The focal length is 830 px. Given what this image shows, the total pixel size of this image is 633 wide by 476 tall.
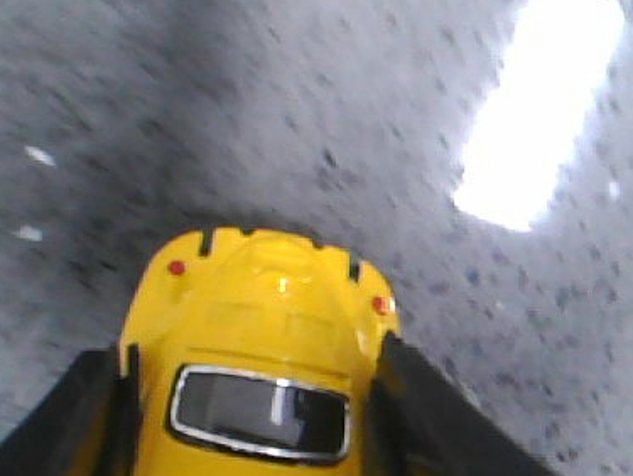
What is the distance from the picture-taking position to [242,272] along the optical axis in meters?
0.12

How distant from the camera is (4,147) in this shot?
0.16 meters

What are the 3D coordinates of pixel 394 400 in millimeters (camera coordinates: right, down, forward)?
(10, 21, 108)

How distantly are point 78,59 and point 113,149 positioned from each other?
19 mm

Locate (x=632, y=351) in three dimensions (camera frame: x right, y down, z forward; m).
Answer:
(0.060, 0.022, 0.166)

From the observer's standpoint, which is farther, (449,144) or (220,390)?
(449,144)

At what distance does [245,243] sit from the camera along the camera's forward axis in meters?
0.13

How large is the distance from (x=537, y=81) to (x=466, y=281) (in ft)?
0.13

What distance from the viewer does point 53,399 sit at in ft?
0.33

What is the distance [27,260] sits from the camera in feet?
0.54

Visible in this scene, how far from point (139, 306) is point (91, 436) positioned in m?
0.03

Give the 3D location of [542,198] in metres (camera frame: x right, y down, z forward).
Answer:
(0.042, -0.008, 0.160)

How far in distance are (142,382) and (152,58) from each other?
0.07 meters

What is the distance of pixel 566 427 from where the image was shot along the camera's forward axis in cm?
16.9

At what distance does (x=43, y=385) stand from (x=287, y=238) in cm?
7.3

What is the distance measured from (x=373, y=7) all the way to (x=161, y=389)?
8.1 cm

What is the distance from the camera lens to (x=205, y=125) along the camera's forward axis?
159mm

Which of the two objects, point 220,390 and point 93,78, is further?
point 93,78

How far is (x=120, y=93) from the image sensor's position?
15.8 centimetres

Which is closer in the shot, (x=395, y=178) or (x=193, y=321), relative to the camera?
(x=193, y=321)

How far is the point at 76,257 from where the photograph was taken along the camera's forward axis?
16.5 centimetres
